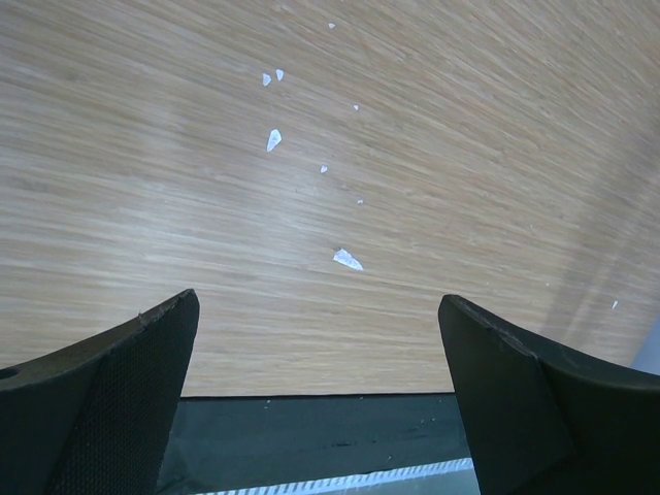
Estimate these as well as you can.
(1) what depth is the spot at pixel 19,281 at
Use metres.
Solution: 0.254 metres
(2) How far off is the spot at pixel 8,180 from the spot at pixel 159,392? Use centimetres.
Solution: 20.4 centimetres
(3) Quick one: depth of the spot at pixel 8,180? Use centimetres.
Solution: 23.4 centimetres
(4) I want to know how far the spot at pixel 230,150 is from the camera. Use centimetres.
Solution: 28.4 centimetres
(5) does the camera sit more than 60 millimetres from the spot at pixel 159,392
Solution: Yep
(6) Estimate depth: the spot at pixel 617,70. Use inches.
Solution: 17.0 inches
